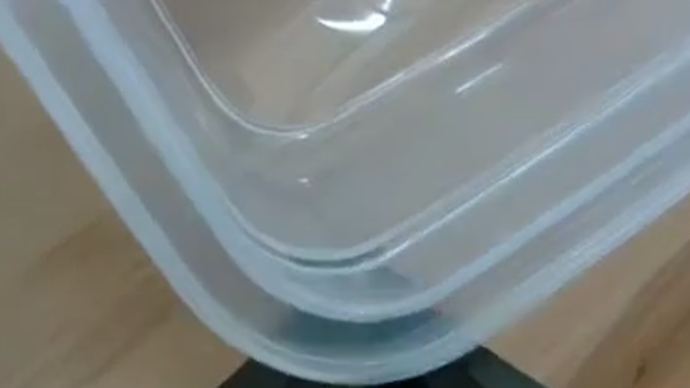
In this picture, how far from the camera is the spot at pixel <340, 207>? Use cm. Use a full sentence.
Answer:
In this image, the depth of the spot at pixel <340, 207> is roughly 12.1 centimetres.
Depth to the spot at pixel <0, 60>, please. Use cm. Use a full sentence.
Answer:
Looking through the camera, the spot at pixel <0, 60> is about 9.6 centimetres away.
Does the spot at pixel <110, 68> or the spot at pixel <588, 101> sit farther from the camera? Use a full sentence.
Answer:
Of the spot at pixel <110, 68> and the spot at pixel <588, 101>, the camera is farther from the spot at pixel <588, 101>.
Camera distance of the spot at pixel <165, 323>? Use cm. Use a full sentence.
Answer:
From where the picture was taken, the spot at pixel <165, 323> is about 11.0 centimetres away.
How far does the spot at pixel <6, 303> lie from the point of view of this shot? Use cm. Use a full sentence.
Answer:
In camera coordinates, the spot at pixel <6, 303> has a depth of 10.0 centimetres.
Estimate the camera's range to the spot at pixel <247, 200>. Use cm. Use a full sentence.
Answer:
As far as I can tell, the spot at pixel <247, 200> is 11.4 centimetres from the camera.
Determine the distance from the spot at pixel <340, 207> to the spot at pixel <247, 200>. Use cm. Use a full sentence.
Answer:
The actual distance between the spot at pixel <340, 207> and the spot at pixel <247, 200> is close to 1.9 centimetres.
